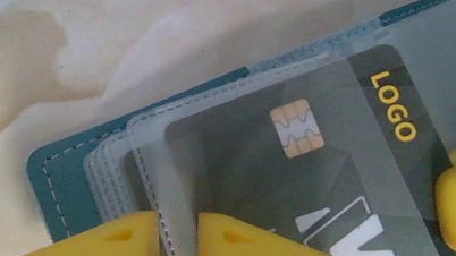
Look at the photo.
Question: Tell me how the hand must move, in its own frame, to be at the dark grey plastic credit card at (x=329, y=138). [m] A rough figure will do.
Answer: 0.04 to the right, 0.01 up, 0.03 forward

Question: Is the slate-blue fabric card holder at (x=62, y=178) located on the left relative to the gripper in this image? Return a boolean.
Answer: True

